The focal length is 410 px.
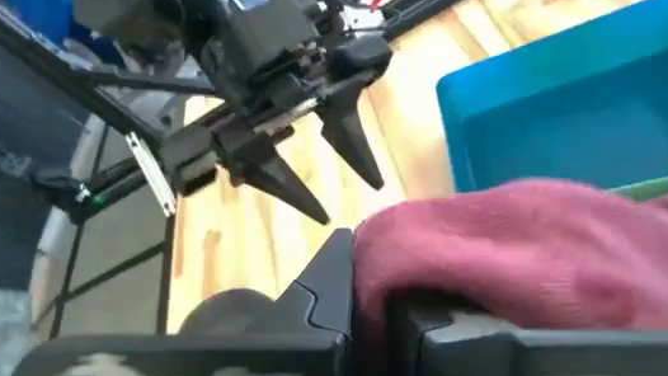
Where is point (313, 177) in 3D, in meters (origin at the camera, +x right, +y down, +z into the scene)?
(-0.030, -0.015, 0.575)

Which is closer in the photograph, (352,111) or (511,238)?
(511,238)

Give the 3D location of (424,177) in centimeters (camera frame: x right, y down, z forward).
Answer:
(10.6, -1.3, 48.7)

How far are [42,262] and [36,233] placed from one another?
0.645 feet

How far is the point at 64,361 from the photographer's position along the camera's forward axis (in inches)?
1.28

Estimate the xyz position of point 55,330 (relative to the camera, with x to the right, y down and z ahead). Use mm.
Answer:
(-1470, 753, 2126)

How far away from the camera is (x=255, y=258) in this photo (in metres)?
0.550

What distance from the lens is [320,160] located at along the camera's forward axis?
58.4cm

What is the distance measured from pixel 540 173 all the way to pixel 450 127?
10.5 centimetres

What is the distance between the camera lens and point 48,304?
2.291 metres

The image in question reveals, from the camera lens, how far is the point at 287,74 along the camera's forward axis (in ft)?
0.912

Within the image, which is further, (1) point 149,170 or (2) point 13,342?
(2) point 13,342

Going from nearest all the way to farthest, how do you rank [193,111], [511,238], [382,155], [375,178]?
[511,238]
[375,178]
[382,155]
[193,111]

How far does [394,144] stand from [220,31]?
310 millimetres

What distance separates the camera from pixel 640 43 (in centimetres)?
42.5

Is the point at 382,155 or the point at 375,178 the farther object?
the point at 382,155

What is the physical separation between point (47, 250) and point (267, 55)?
115.62 inches

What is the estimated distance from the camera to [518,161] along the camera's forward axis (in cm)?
43.9

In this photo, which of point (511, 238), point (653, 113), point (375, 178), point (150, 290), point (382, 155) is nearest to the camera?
point (511, 238)

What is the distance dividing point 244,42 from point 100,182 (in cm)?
71.5

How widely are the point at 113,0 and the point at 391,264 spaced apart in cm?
23.3

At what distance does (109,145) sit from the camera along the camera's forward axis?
117.68 inches

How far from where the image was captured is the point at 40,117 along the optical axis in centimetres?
273.5
